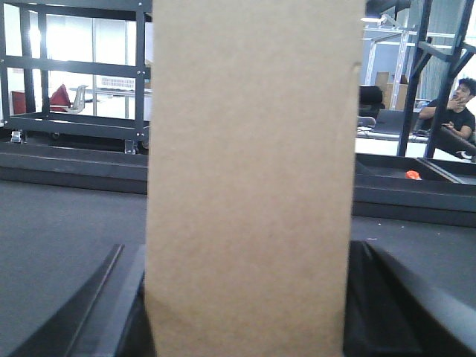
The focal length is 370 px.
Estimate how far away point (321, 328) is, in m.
0.093
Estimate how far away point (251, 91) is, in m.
0.090
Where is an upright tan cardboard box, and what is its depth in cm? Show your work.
Pixel: (250, 178)
Edge pixels: (148, 174), (353, 181)
Span in pixels = √((353 − 148)² + (181 − 174)²) = 205 px
True span ≈ 5.1 cm
Depth = focal length × true span / span in pixels = 370 × 5.1 / 205 = 9.2 cm
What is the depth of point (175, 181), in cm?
9.2
